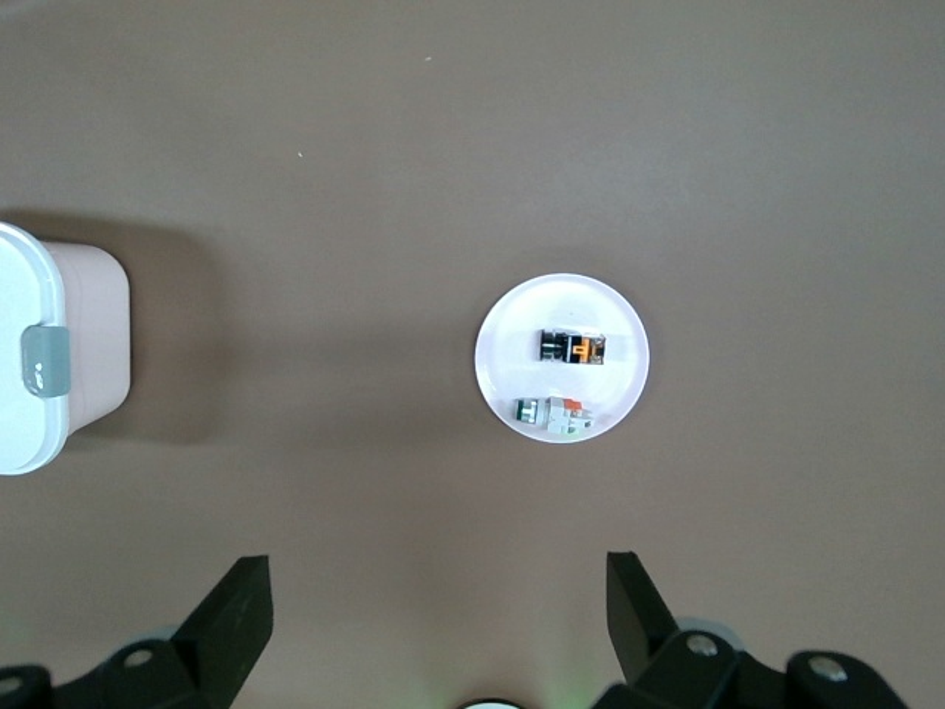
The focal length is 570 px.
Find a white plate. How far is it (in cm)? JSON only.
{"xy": [558, 302], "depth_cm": 61.5}
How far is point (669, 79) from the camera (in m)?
0.567
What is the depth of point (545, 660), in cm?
70.0
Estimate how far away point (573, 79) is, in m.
0.575
